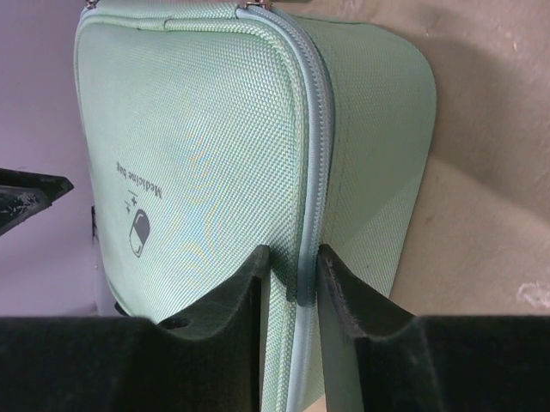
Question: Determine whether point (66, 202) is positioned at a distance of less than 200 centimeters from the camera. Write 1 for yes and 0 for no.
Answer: 1

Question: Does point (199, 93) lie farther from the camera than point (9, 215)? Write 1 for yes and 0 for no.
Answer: 0

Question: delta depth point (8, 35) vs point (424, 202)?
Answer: 27.0 centimeters.

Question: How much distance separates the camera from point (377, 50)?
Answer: 15.0 centimeters.

